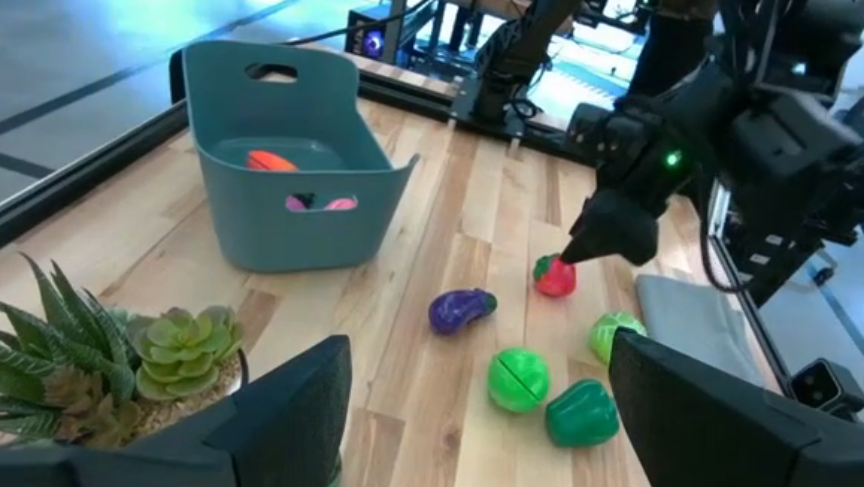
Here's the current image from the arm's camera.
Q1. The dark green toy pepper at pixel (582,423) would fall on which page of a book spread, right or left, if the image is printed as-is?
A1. right

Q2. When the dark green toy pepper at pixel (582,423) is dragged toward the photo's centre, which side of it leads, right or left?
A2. left

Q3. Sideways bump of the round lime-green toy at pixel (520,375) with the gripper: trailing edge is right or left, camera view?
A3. left

